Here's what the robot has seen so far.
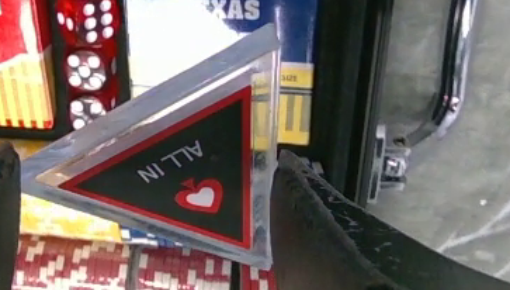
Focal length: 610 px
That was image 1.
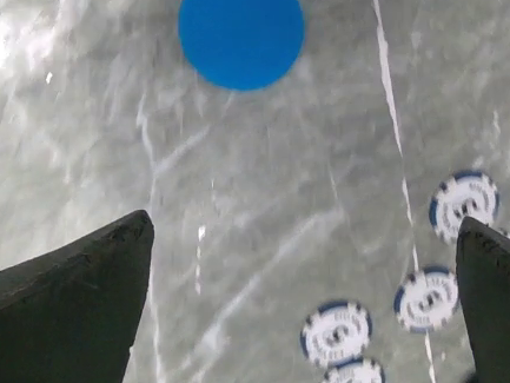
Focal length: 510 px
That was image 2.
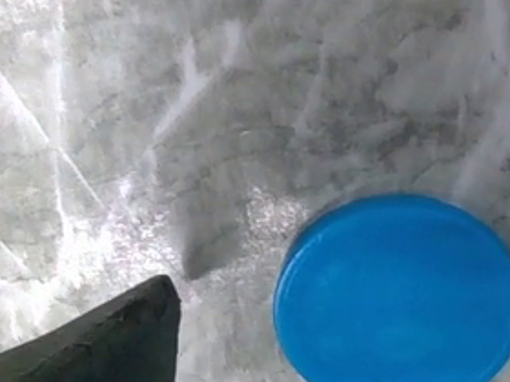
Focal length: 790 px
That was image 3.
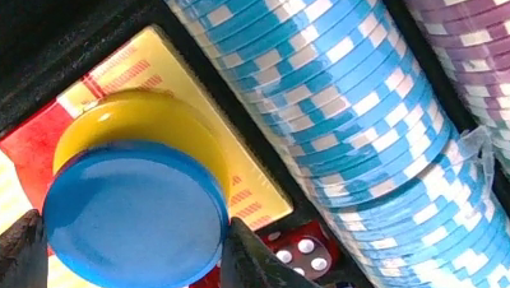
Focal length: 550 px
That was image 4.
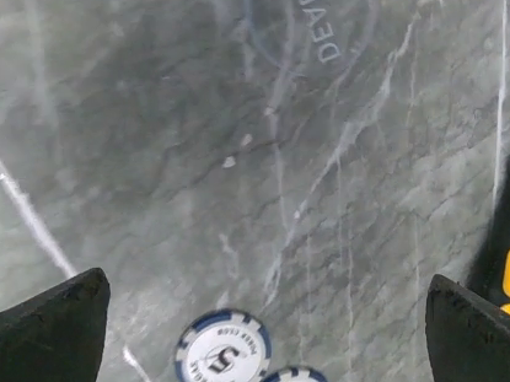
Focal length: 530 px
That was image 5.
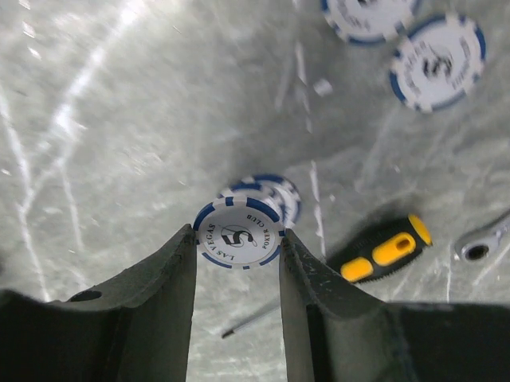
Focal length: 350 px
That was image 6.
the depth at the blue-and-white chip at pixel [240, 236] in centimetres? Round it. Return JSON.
{"value_cm": 14}

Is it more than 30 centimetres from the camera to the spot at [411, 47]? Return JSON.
{"value": false}

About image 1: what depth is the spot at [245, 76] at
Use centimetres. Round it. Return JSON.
{"value_cm": 13}

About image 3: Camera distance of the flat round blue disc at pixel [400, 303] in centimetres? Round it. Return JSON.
{"value_cm": 15}

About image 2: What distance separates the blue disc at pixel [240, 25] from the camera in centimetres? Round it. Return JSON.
{"value_cm": 20}

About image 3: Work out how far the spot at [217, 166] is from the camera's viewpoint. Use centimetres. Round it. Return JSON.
{"value_cm": 15}

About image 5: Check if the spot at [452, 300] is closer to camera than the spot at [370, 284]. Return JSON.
{"value": true}

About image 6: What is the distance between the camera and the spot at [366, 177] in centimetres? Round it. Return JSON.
{"value_cm": 18}

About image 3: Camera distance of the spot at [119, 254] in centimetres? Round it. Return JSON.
{"value_cm": 16}

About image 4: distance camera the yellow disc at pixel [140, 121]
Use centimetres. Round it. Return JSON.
{"value_cm": 14}

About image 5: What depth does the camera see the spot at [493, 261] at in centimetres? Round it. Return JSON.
{"value_cm": 23}

